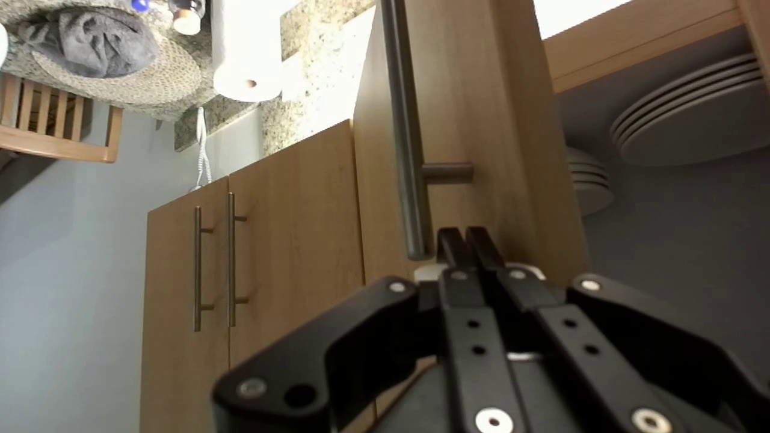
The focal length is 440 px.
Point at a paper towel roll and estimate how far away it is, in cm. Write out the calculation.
Location: (244, 18)
Edge pixels: (212, 51), (281, 49)
Size in pixels = sqrt((281 - 212)^2 + (51 - 49)^2) = 69 px
Physical size ≈ 15.1 cm
Distance = focal length * physical size / size in pixels = 440 * 15.1 / 69 = 96.3 cm
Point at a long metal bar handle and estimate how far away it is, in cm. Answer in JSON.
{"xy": [440, 172], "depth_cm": 19.1}
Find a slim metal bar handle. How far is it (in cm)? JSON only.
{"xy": [233, 299], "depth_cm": 64.8}
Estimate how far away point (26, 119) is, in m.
1.363
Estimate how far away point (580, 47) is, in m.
0.440
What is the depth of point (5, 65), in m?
1.111
